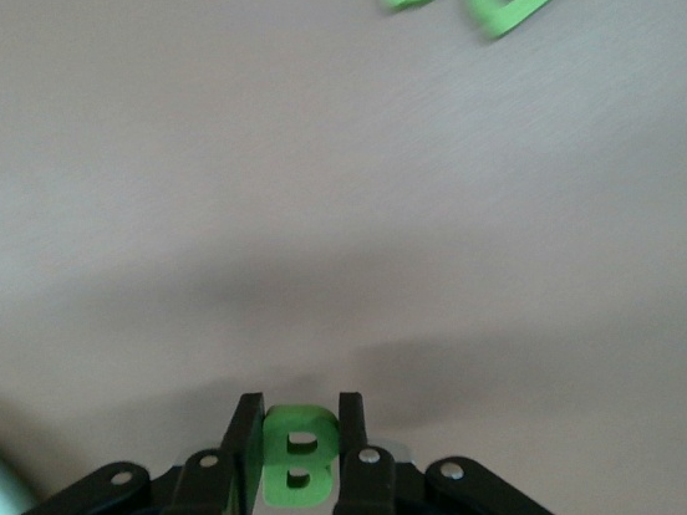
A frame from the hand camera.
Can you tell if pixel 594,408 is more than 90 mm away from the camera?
yep

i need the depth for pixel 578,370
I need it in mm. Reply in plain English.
Pixel 578,370 has a depth from the camera of 195 mm.

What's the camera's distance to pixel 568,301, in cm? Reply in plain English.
The camera sees pixel 568,301 at a depth of 19.2 cm.

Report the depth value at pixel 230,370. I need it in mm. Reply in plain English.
Seen from the camera, pixel 230,370 lies at a depth of 206 mm.

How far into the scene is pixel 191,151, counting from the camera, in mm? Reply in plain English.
Relative to the camera, pixel 191,151 sits at a depth of 196 mm.

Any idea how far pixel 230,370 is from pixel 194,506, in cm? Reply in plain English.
Pixel 230,370 and pixel 194,506 are 11.4 cm apart.

